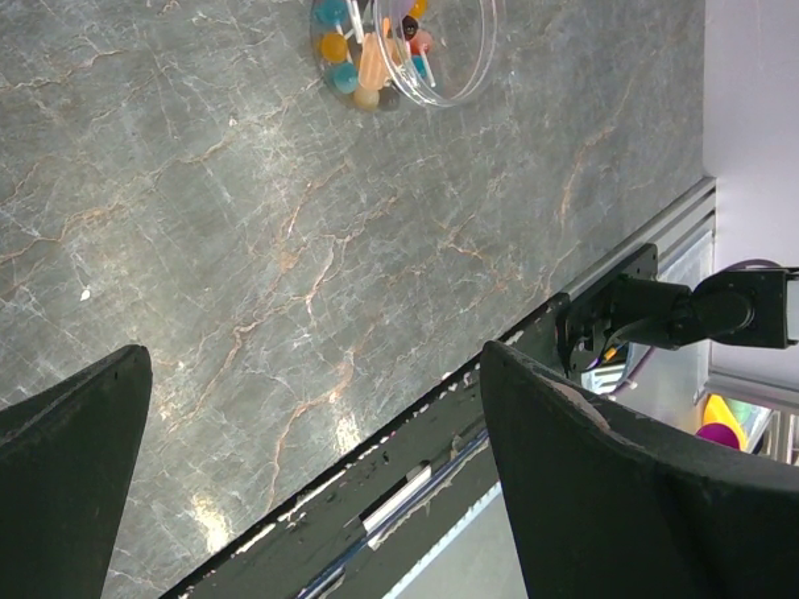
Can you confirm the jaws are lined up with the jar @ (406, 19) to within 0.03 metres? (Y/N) N
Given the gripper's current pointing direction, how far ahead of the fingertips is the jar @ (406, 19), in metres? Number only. 0.230
